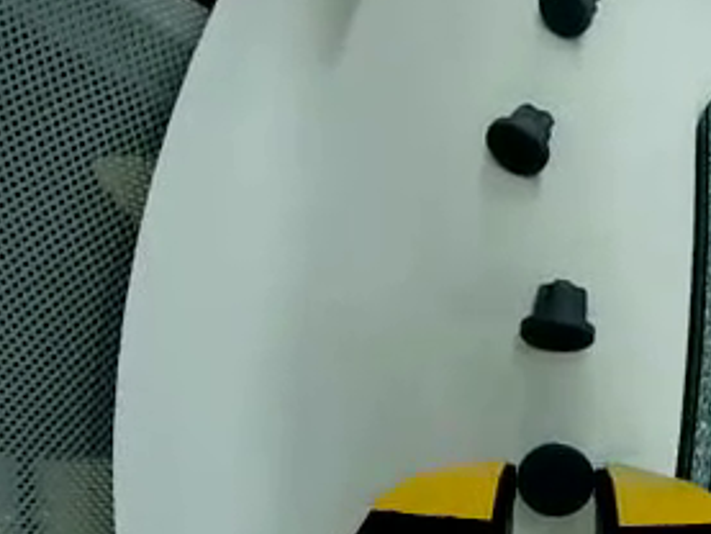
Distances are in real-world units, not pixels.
Find the distance between the point at (x=542, y=317) and the point at (x=373, y=147). Answer: 7.4 centimetres.
the depth at the point at (x=324, y=417)? Answer: 15.6 centimetres.
The point at (x=242, y=306) — depth? Answer: 17.1 centimetres.
distance from camera to the point at (x=650, y=116)? Answer: 13.7 centimetres.
What distance is there between the point at (x=109, y=260) and the point at (x=242, y=306)? Answer: 8.2 centimetres.
